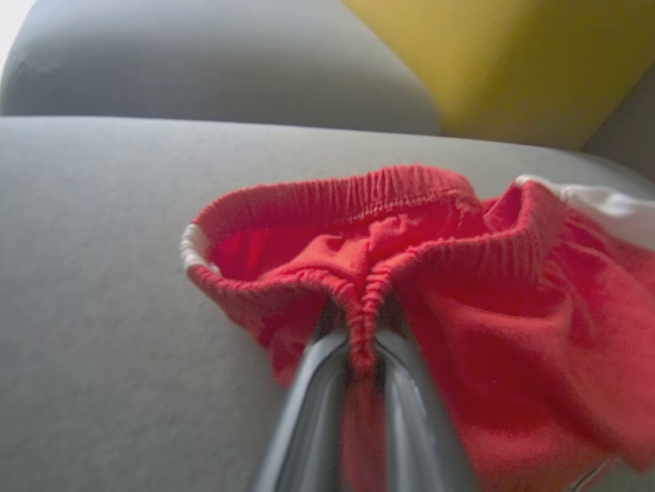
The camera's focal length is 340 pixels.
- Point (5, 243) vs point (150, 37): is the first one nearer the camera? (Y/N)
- Y
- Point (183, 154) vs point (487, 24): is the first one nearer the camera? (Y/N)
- Y
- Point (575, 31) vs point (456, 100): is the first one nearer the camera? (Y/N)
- Y
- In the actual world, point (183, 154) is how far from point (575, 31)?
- approx. 20.4 in
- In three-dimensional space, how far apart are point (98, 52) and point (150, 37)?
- approx. 2.6 in
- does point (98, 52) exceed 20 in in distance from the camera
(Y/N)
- N
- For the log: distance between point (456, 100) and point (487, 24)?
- approx. 4.5 in
